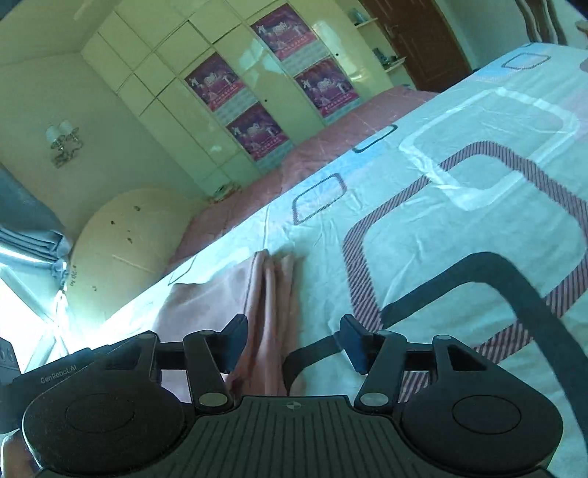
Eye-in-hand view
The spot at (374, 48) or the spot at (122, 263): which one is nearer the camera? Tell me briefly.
The spot at (122, 263) sits closer.
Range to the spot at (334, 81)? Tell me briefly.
It's roughly 2.04 m from the lens.
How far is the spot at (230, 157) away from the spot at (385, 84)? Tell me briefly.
1.61 m
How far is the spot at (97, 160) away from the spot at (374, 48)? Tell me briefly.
It's about 2.67 m.
